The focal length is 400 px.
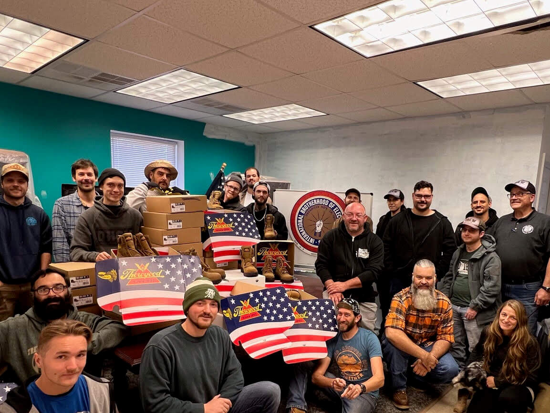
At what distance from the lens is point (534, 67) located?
3604 mm

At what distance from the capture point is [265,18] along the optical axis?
9.69 feet

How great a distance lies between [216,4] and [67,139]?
3919mm

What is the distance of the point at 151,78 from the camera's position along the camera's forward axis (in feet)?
15.5

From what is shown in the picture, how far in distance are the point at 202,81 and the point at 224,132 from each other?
2.84 meters

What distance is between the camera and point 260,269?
3.61 m

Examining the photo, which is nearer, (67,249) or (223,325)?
(223,325)

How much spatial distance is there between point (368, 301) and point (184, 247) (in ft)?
5.68

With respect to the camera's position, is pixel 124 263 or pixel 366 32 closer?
pixel 124 263

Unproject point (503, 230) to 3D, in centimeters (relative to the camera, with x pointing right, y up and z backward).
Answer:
(200, -22, -329)

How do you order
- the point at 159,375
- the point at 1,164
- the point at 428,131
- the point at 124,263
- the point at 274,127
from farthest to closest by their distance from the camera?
the point at 274,127 → the point at 428,131 → the point at 1,164 → the point at 124,263 → the point at 159,375

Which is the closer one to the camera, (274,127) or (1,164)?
(1,164)

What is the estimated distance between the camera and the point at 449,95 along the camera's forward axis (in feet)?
15.3

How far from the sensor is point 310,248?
4.90m

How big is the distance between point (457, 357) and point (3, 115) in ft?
18.9

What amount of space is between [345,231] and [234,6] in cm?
193

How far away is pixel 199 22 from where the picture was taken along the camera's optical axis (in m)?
3.11

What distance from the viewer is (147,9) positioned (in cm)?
297

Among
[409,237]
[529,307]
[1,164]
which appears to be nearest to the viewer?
[529,307]

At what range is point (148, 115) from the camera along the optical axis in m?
6.66

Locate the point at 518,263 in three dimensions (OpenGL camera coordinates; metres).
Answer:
(2.02, -0.48, -3.10)

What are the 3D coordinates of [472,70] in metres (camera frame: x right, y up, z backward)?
(1.83, 1.21, -3.71)

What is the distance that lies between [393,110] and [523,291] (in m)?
3.15
